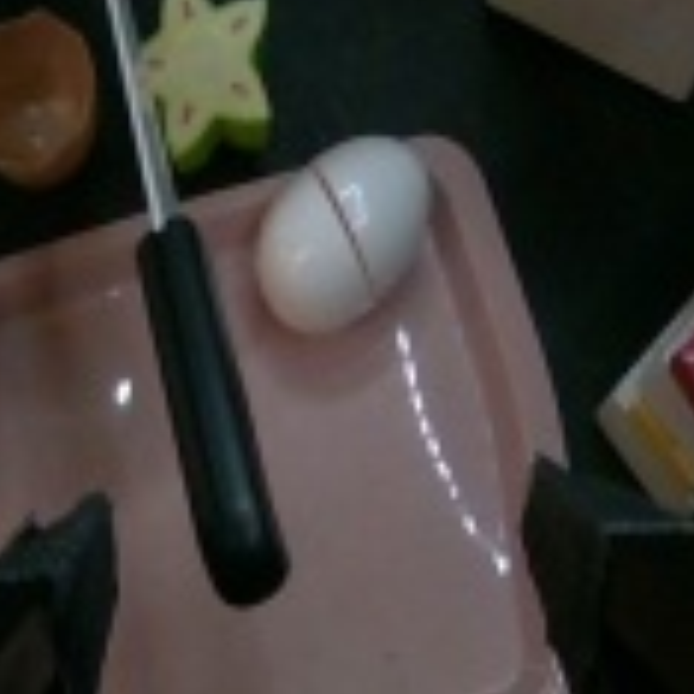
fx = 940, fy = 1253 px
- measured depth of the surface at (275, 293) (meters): 0.28
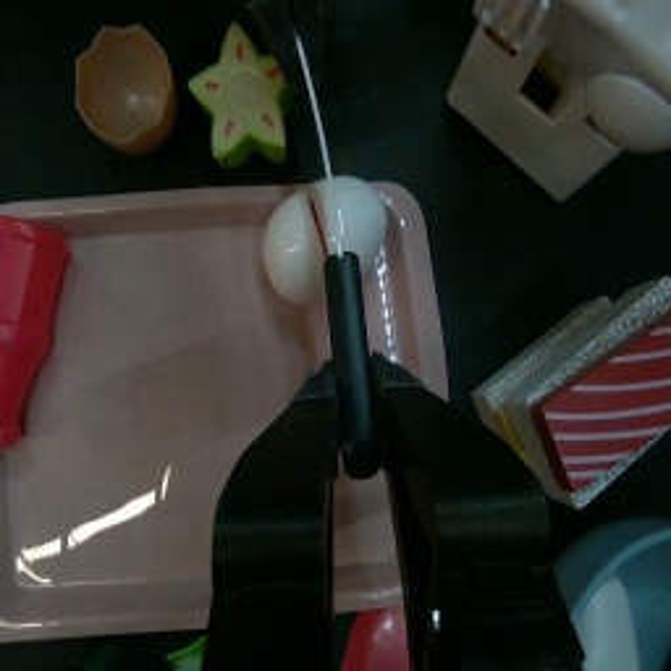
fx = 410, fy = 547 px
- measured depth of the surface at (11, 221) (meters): 0.17
